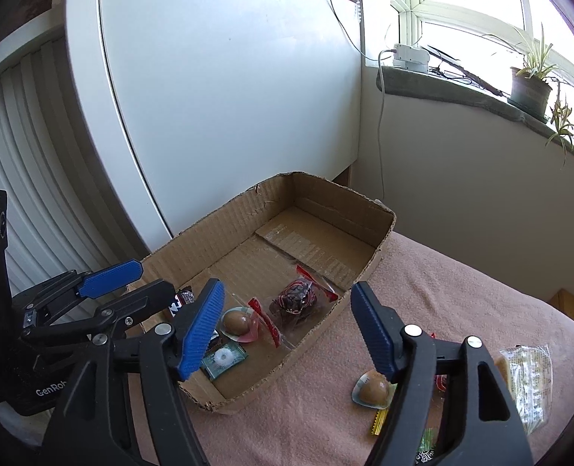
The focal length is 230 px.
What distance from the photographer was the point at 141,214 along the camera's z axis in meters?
0.245

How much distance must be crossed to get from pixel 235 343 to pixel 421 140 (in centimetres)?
64.1

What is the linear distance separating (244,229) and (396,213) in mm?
586

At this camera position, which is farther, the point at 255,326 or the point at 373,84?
the point at 373,84

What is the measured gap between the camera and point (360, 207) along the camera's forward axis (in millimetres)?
265

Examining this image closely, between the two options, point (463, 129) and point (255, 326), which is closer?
point (255, 326)

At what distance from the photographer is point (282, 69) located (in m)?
0.325

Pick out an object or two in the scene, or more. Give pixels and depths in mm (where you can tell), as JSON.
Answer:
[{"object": "cardboard box", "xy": [383, 231]}, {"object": "loose egg snack", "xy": [374, 392], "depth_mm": 150}]

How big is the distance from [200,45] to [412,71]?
58.8 cm

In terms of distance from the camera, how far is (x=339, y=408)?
15.4 cm

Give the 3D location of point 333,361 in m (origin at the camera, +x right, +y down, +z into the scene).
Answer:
(0.043, 0.119, 0.188)

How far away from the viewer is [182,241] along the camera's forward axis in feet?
0.791

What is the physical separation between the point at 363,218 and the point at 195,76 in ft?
0.910

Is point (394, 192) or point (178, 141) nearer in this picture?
point (178, 141)

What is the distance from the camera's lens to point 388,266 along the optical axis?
0.258 metres

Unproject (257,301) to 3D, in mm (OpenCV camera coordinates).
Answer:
(-29, 67, 218)

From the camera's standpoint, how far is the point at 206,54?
0.217 meters

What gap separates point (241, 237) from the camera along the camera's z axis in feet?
0.985
